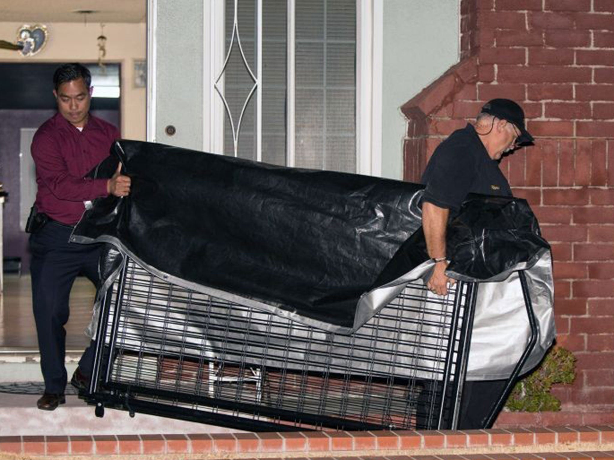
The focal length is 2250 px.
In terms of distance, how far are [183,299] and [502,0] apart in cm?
404

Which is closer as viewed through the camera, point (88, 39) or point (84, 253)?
point (84, 253)

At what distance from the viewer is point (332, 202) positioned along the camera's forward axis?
11046 mm

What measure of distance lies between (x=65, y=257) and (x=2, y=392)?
1.52 meters

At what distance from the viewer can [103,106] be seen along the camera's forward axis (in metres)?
35.0

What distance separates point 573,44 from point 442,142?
80.9 inches

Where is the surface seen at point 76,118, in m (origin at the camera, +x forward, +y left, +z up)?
(12.30, 1.26, 0.61)

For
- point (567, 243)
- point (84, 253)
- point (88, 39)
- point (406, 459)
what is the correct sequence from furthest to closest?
1. point (88, 39)
2. point (567, 243)
3. point (84, 253)
4. point (406, 459)

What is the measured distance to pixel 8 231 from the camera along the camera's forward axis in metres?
34.2

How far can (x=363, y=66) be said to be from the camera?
1485 centimetres

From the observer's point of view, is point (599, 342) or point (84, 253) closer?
point (84, 253)

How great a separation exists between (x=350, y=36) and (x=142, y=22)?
636 inches

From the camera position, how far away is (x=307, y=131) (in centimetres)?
1490

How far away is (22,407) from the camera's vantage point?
487 inches

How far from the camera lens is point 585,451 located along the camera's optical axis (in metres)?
9.95

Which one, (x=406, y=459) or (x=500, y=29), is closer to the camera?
(x=406, y=459)

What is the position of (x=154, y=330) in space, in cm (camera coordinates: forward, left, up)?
(1092, 74, -49)

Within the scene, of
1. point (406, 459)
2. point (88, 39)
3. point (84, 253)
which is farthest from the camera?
point (88, 39)

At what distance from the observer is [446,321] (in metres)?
10.7

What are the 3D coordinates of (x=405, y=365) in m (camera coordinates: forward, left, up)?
(10.65, -0.47, -0.64)

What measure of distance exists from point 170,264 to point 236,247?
35 cm

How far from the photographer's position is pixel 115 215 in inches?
442

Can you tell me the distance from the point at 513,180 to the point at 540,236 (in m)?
3.64
